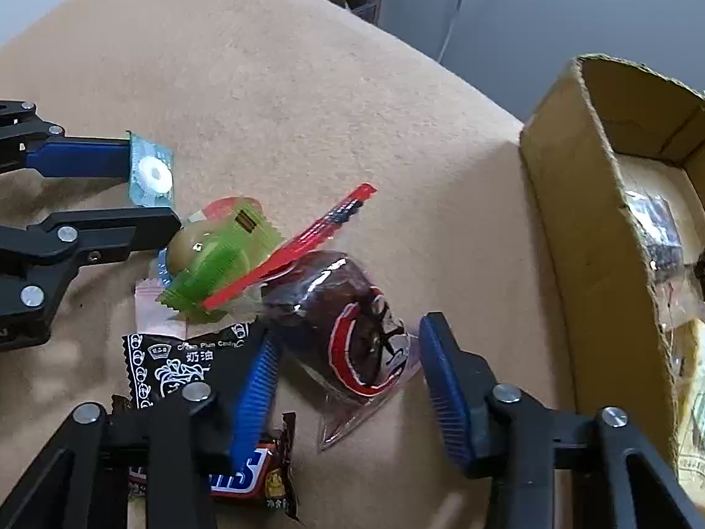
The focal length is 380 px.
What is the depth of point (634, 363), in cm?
8.8
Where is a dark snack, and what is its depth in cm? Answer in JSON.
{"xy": [325, 311], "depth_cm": 10.4}
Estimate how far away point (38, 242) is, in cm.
8.8
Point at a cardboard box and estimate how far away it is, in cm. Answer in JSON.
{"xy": [615, 125], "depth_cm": 16.8}
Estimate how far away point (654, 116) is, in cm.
15.9
